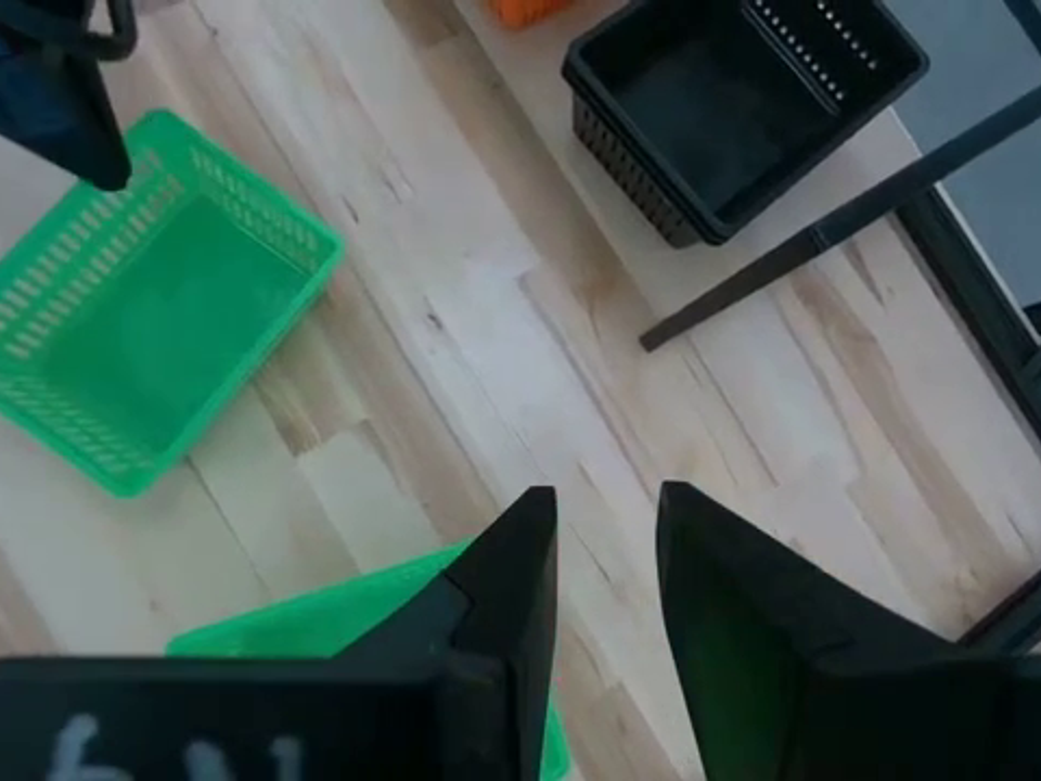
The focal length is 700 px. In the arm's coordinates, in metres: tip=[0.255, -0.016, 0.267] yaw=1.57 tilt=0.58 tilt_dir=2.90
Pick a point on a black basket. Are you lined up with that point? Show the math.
Black basket: pixel (727, 85)
Going straight down, the gripper lands at: (478, 527)
Offset right in the image ≈ 0.132 m
Offset up in the image ≈ 0.248 m
Image right, in the arm's axes = (cos(yaw), sin(yaw)) = (cos(1.57), sin(1.57)) = (0.001, 1.000)
Image up, in the arm's axes = (-sin(yaw), cos(yaw)) = (-1.000, 0.001)
Move = offset right · image right + offset up · image up = 0.132 · (0.001, 1.000) + 0.248 · (-1.000, 0.001) = (-0.248, 0.132) m
Target = tip + move = (0.255, -0.016) + (-0.248, 0.132) = (0.007, 0.116) m
Distance to move = √((-0.248)² + 0.132²) = 0.281 m
Lined up (within 0.02 m)? 0.281 ≥ 0.02, so no
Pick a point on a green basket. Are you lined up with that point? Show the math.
Green basket: pixel (129, 315)
Going straight down, the gripper lands at: (478, 527)
Offset right in the image ≈ -0.188 m
Offset up in the image ≈ 0.108 m
Image right, in the arm's axes = (cos(yaw), sin(yaw)) = (cos(1.57), sin(1.57)) = (0.001, 1.000)
Image up, in the arm's axes = (-sin(yaw), cos(yaw)) = (-1.000, 0.001)
Move = offset right · image right + offset up · image up = -0.188 · (0.001, 1.000) + 0.108 · (-1.000, 0.001) = (-0.108, -0.188) m
Target = tip + move = (0.255, -0.016) + (-0.108, -0.188) = (0.147, -0.204) m
Distance to move = √((-0.108)² + (-0.188)²) = 0.217 m
Lined up (within 0.02 m)? 0.217 ≥ 0.02, so no
